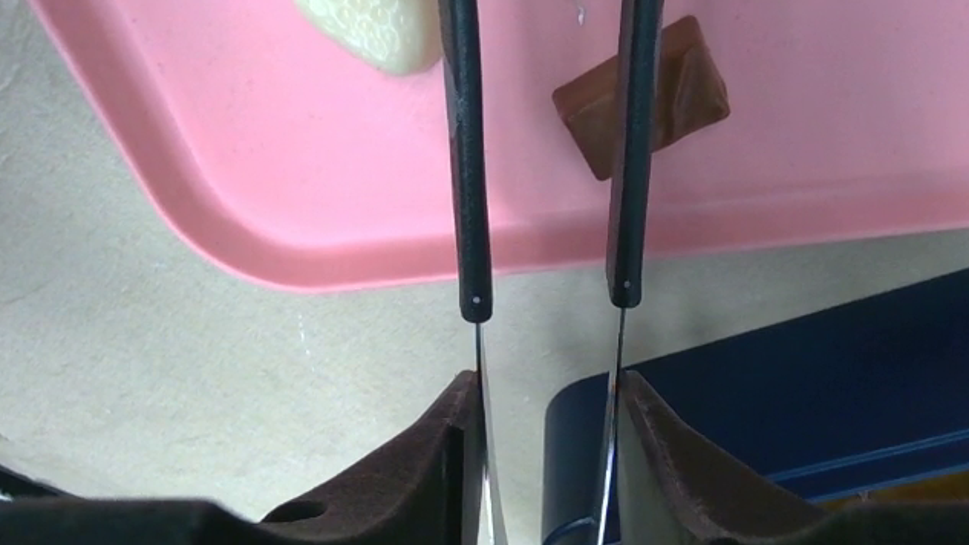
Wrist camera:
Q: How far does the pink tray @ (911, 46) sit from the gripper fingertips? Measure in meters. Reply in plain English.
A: Straight-line range from the fingertips to the pink tray: 0.109m.
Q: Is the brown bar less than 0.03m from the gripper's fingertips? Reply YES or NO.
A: NO
